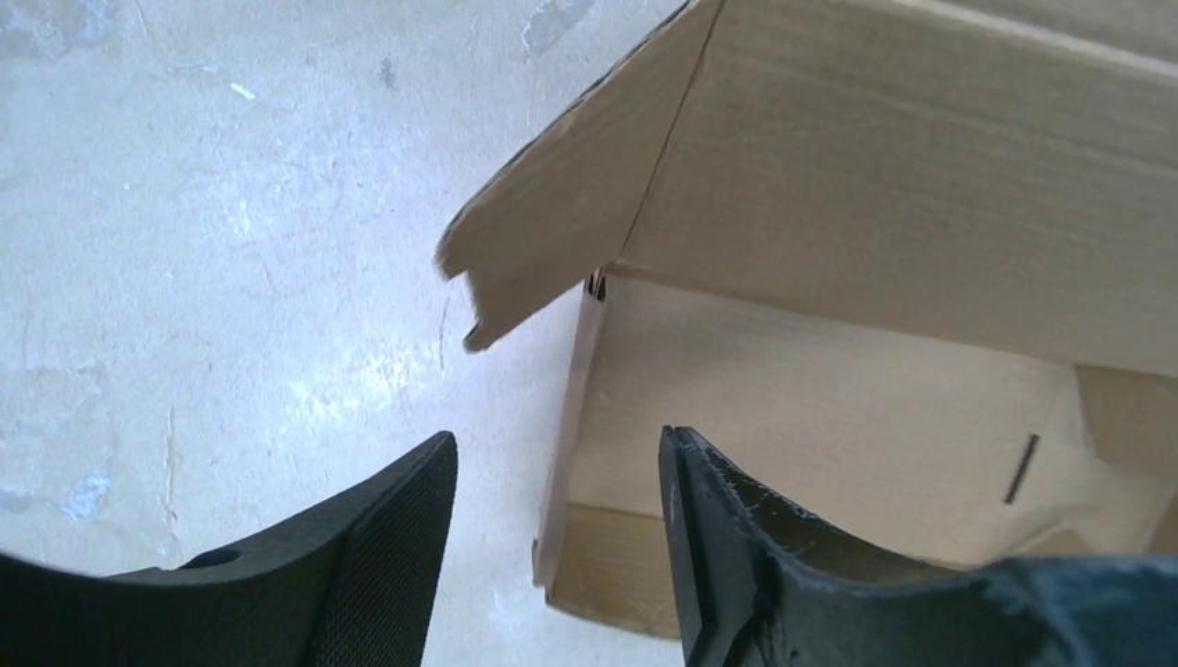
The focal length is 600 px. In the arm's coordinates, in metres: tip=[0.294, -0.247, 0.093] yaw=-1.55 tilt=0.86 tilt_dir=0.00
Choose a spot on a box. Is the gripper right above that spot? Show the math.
Box: at (848, 191)
Where the gripper would land: (569, 406)
Offset right in the picture ≈ 0.055 m
Offset up in the picture ≈ 0.054 m
Picture right, in the arm's axes = (cos(yaw), sin(yaw)) = (cos(-1.55), sin(-1.55)) = (0.021, -1.000)
Picture up, in the arm's axes = (-sin(yaw), cos(yaw)) = (1.000, 0.021)
Move = offset right × picture right + offset up × picture up = 0.055 × (0.021, -1.000) + 0.054 × (1.000, 0.021) = (0.055, -0.054) m
Target = tip + move = (0.294, -0.247) + (0.055, -0.054) = (0.349, -0.301) m
Length of the move = √(0.055² + (-0.054)²) = 0.077 m
Lined up (within 0.02 m)? 0.077 ≥ 0.02, so no
